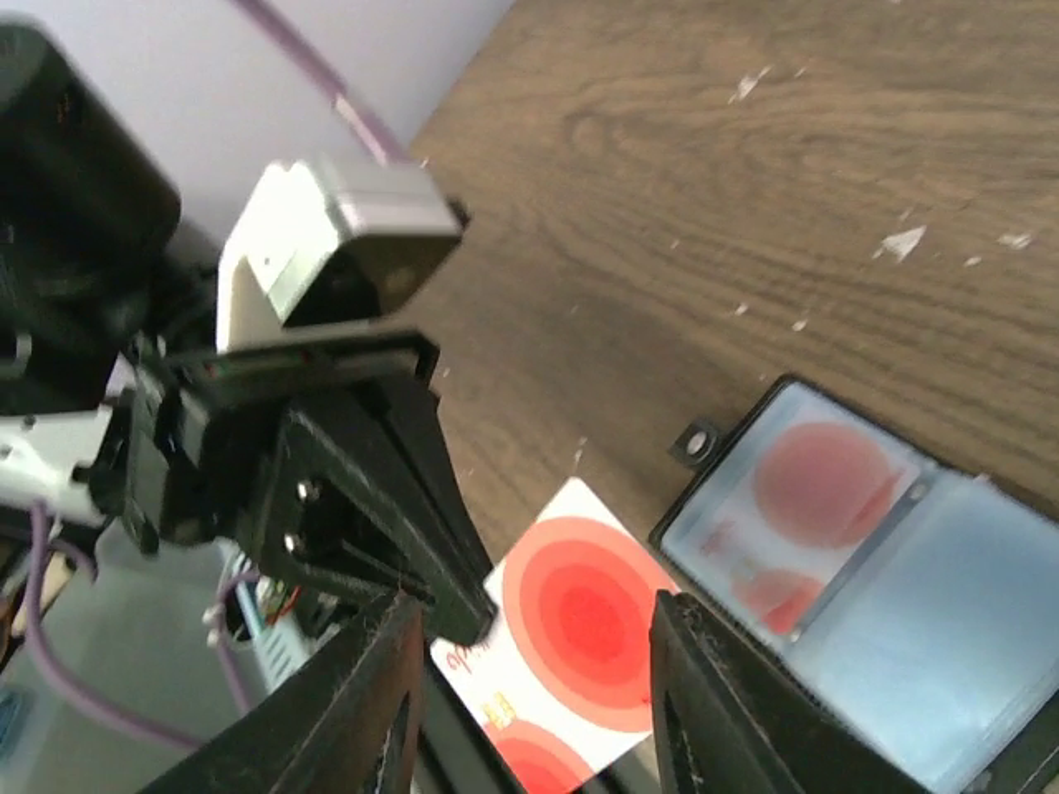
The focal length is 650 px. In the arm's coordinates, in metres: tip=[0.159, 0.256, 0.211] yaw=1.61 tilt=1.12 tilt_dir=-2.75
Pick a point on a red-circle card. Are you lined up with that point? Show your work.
Red-circle card: pixel (556, 682)
Spot straight below the gripper: (858, 733)
Gap right in the image ~ -0.041 m
Gap up in the image ~ 0.005 m
Image right, in the arm's axes = (cos(yaw), sin(yaw)) = (cos(1.61), sin(1.61)) = (-0.039, 0.999)
Image up, in the arm's axes = (-sin(yaw), cos(yaw)) = (-0.999, -0.039)
Move = gap right * image right + gap up * image up = -0.041 * (-0.039, 0.999) + 0.005 * (-0.999, -0.039) = (-0.003, -0.041) m
Goal = tip + move = (0.159, 0.256) + (-0.003, -0.041) = (0.156, 0.215) m
Length of the move = sqrt((-0.003)**2 + (-0.041)**2) = 0.041 m
Lined up (within 0.02 m)? 0.041 >= 0.02, so no
